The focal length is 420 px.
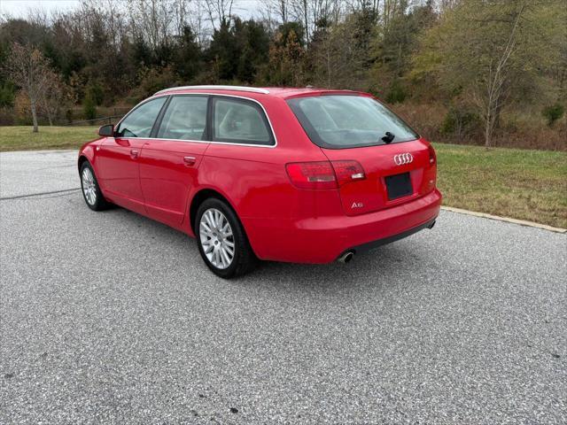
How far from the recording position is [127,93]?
48.2m

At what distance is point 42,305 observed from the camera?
3205 millimetres

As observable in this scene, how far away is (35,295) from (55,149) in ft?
45.6

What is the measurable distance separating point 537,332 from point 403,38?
144 ft

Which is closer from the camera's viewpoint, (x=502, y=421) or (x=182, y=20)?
(x=502, y=421)

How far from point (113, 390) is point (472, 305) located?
2497mm

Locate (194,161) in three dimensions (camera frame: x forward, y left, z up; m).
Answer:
(3.64, 0.77, 0.44)

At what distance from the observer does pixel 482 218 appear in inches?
211

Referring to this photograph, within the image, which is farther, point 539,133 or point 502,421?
point 539,133

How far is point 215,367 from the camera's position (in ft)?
8.02

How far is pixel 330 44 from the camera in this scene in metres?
26.4

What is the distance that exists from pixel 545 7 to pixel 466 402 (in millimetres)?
18484

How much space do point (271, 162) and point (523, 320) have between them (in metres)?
2.07

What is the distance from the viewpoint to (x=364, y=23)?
41.7 meters

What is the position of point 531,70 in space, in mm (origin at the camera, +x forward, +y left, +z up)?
(18469, -10845, 6228)

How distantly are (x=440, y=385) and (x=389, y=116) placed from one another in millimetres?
2354

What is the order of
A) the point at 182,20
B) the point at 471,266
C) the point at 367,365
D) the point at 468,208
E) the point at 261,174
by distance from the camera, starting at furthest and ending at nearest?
the point at 182,20 > the point at 468,208 > the point at 471,266 > the point at 261,174 > the point at 367,365

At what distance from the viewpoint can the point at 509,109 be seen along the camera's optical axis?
2269 centimetres

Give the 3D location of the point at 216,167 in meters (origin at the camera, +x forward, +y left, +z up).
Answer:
(3.42, 0.54, 0.36)

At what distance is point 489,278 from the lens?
3.59 metres

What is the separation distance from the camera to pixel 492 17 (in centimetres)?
1593

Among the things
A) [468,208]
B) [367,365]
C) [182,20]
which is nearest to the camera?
[367,365]
